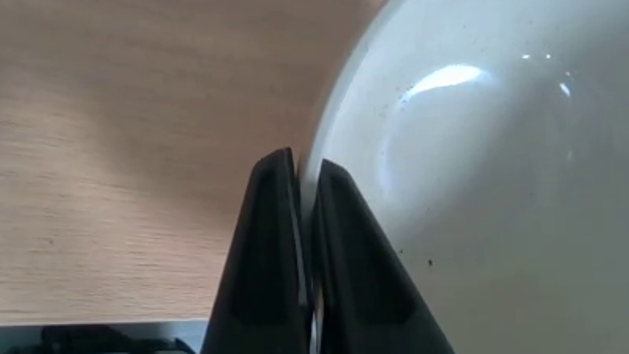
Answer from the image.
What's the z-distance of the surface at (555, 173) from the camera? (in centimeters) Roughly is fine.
20

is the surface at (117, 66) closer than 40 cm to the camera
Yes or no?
yes

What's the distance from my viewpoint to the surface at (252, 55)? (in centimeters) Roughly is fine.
18

